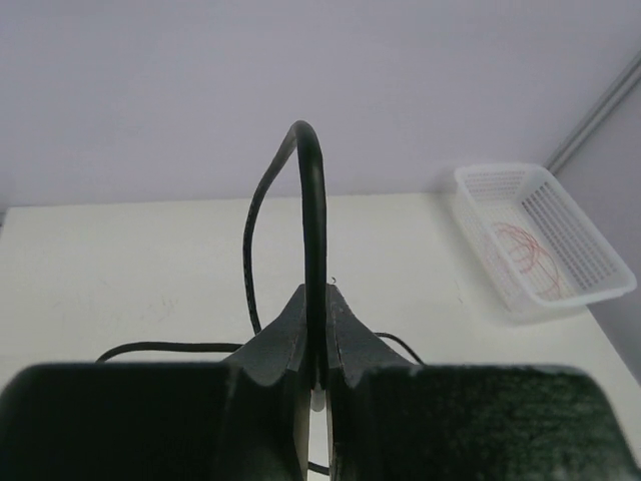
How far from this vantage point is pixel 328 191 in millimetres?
870

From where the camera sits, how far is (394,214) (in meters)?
0.880

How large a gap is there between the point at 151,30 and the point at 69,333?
18.43 inches

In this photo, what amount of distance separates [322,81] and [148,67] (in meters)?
0.267

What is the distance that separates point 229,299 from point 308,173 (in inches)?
23.99

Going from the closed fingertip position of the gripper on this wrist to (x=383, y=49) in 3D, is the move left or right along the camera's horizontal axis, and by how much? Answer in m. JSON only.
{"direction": "right", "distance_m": 0.123}

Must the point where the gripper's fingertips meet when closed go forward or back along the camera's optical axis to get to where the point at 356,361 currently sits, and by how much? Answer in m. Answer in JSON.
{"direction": "back", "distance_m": 0.074}

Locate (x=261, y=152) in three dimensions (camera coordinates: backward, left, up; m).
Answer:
(-0.742, 0.089, 0.194)

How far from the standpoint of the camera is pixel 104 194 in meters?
0.761

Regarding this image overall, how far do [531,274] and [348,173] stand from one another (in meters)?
0.464

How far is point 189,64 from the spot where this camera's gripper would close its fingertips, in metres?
0.549

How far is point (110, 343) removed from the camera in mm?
613

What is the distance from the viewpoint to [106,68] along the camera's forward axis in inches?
21.96

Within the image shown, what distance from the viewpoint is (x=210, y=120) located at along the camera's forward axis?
2.174 feet

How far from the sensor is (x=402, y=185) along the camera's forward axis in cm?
90.2

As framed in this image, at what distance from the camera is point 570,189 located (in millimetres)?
919

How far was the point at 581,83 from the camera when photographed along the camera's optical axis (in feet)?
2.420

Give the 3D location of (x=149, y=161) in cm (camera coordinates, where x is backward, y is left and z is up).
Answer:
(-71.3, 29.0, 17.0)

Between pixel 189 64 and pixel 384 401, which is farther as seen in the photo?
pixel 189 64

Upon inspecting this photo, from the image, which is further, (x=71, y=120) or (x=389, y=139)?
(x=389, y=139)

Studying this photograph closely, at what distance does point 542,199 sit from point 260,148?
0.691m

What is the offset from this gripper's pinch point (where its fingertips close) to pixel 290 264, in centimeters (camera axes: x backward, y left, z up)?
(-60.4, 3.2, -0.2)

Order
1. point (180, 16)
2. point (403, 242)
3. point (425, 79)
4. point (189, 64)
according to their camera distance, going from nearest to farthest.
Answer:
point (180, 16), point (189, 64), point (425, 79), point (403, 242)

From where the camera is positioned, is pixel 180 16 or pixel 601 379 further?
pixel 601 379

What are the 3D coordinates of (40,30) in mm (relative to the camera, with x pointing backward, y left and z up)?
(-502, 344, 292)

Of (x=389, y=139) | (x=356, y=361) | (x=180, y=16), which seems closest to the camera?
(x=356, y=361)

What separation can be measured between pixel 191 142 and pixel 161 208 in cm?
16.7
